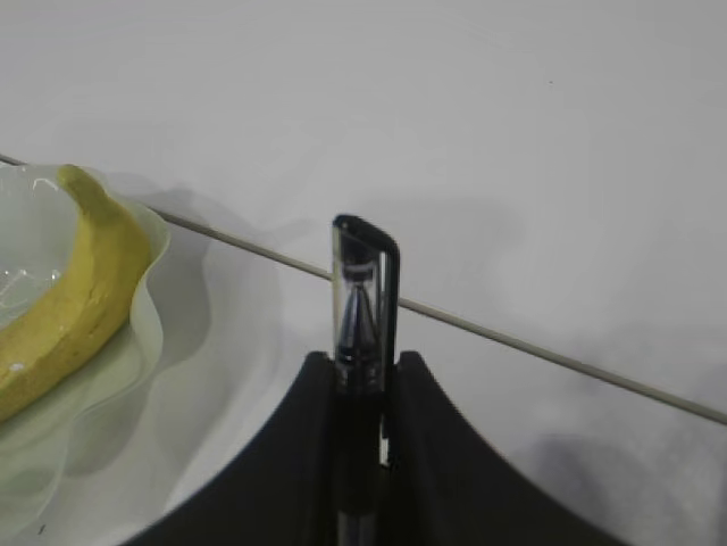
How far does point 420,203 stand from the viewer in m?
0.346

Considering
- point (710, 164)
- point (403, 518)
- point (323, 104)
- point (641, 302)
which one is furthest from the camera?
point (323, 104)

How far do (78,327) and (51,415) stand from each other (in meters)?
0.055

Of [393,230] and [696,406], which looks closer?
[696,406]

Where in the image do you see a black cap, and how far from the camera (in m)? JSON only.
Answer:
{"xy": [364, 307], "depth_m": 0.109}

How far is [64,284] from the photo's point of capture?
29.5 cm

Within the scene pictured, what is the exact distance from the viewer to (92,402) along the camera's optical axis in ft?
1.002

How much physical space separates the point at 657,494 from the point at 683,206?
0.514ft

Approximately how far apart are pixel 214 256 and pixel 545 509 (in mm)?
309

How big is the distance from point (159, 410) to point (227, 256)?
9.9 centimetres

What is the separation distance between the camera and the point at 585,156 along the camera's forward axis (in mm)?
343

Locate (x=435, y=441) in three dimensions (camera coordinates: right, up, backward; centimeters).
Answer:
(1.0, -2.8, -8.2)

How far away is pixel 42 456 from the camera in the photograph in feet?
0.953

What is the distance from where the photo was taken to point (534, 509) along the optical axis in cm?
6.5

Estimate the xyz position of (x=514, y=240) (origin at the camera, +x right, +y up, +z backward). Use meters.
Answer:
(0.085, 0.006, -0.319)

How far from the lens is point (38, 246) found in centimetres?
34.7

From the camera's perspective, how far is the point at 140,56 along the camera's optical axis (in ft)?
1.588
